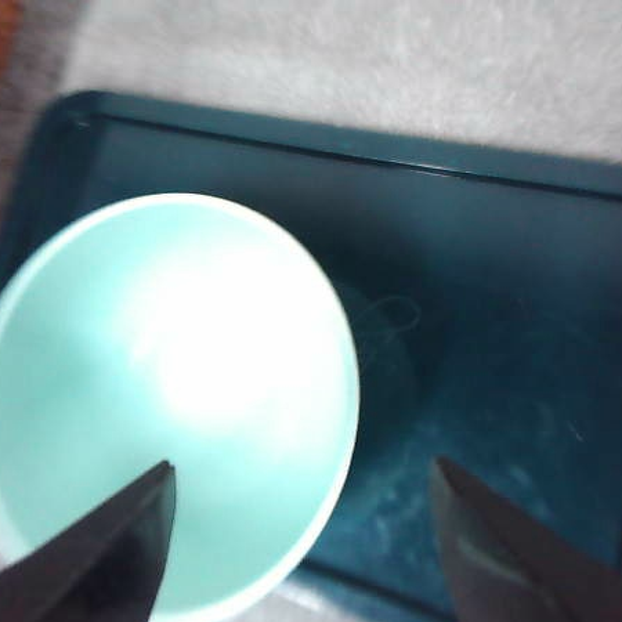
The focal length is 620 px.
**Question:** Toward which side of the frame must the dark tray near (532, 297) be moved to get to the teal bowl near (173, 331)? Choose left or right.
[1] right [2] left
**Answer:** 2

**Question:** Is a 0.07 m forward movement of the gripper going to overshoot the teal bowl near (173, 331) with the fingertips?
[1] No [2] Yes
**Answer:** 1

